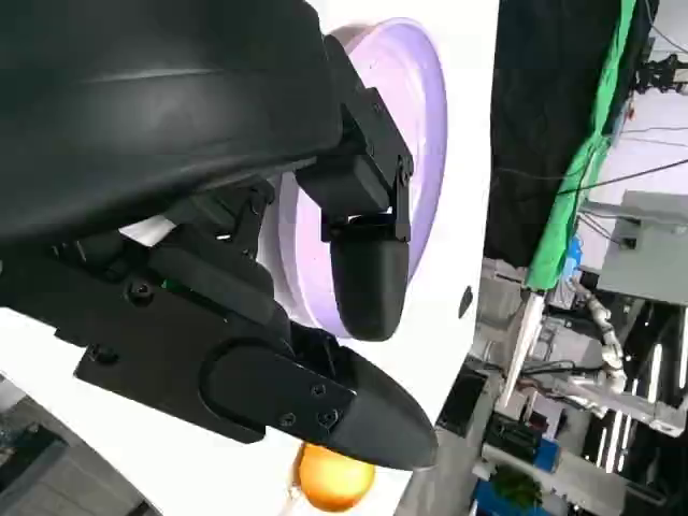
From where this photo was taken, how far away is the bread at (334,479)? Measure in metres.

Somewhere near 0.334 metres.

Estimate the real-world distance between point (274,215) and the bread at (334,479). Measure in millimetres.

My estimate is 233 millimetres.

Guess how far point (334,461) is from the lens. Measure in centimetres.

I'd estimate 33.4 centimetres.

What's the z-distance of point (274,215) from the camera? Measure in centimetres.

Its depth is about 21.3 centimetres.

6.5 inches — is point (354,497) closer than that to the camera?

no

